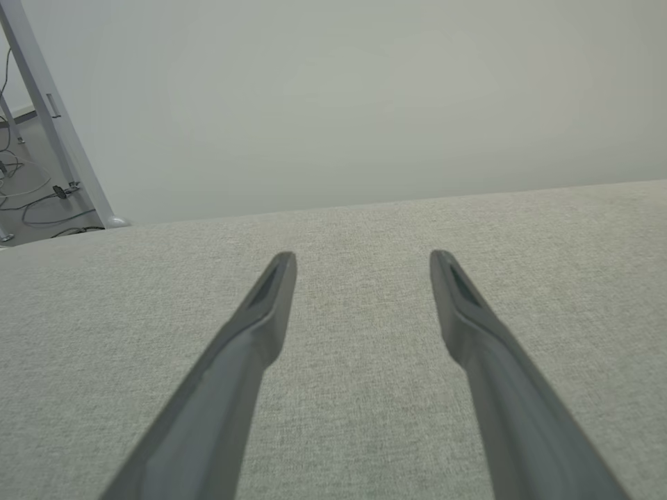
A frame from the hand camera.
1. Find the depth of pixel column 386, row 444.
Close to 154 millimeters.
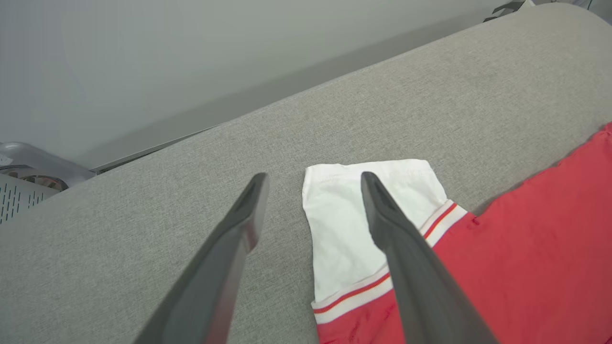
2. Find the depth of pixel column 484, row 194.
Close to 231 millimeters.
